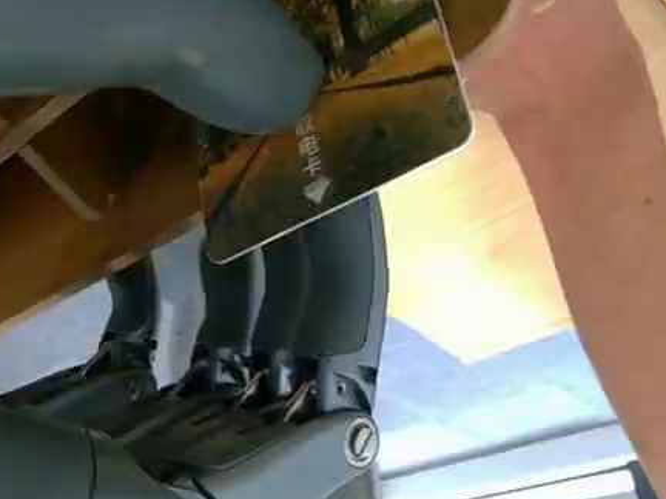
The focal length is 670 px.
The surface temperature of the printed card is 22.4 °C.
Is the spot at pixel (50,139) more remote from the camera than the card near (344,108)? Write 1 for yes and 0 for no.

1

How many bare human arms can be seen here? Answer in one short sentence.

There is one bare human arm in view.

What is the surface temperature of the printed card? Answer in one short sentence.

The printed card's surface temperature is 22.4 °C.

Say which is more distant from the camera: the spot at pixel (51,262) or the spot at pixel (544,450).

The spot at pixel (544,450)

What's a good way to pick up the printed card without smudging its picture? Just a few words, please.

Hold it gently by the edges.

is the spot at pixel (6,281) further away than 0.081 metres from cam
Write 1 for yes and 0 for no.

1

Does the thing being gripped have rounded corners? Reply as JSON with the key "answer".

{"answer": "yes"}

